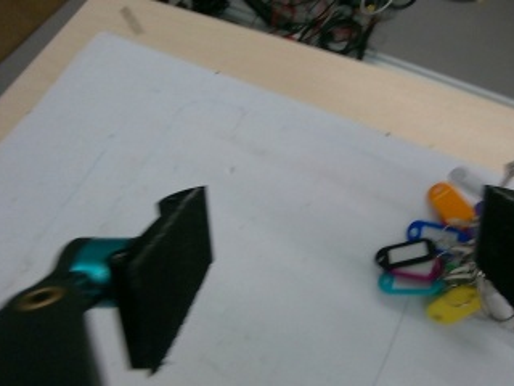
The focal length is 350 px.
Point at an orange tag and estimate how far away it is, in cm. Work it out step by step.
Location: (452, 206)
Edge pixels: (438, 213), (460, 196)
Apparent size = √((460 − 438)² + (213 − 196)²) = 28 px
Actual size ≈ 2.2 cm
Depth = focal length × actual size / apparent size = 350 × 2.2 / 28 = 27.5 cm
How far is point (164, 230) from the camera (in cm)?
7.8
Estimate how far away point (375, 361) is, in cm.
25.4
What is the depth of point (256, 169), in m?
0.33
